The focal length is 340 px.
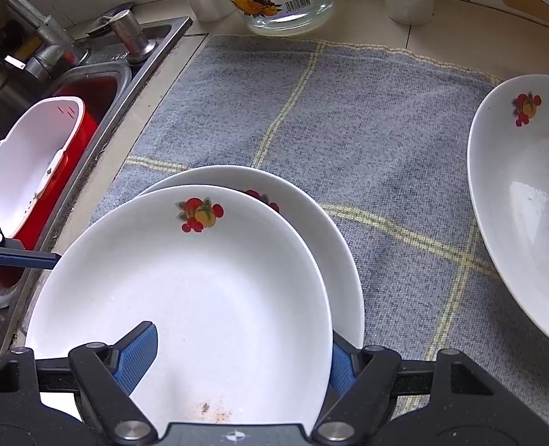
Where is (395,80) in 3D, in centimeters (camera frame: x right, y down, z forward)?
(9.2, -10.6, 23.2)

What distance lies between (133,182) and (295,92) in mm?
146

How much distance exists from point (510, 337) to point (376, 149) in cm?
14.1

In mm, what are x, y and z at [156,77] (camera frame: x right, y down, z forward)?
(-120, -156, 325)

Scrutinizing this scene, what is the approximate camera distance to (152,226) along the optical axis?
0.18m

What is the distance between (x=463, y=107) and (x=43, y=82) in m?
0.52

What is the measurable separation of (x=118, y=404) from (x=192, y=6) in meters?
0.40

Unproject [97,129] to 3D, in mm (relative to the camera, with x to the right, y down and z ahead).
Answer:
(-179, -100, 313)

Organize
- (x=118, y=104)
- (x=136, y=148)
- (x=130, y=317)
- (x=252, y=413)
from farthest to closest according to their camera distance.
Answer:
(x=118, y=104), (x=136, y=148), (x=130, y=317), (x=252, y=413)

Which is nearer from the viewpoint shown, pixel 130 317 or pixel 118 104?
pixel 130 317

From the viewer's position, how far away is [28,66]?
1.203ft

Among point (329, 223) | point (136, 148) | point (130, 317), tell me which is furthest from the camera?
point (136, 148)

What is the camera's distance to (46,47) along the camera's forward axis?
0.38 meters

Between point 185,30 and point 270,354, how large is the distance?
362 millimetres

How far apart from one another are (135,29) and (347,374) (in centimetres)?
40.6

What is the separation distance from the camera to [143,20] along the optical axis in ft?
1.31

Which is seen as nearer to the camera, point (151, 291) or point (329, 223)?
point (329, 223)

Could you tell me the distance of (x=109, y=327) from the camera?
0.565 ft

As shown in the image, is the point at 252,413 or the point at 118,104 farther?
the point at 118,104

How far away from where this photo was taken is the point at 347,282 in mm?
141

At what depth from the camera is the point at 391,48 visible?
9.72 inches

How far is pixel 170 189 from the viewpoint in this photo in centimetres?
17.3

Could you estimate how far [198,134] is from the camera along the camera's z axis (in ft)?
0.87
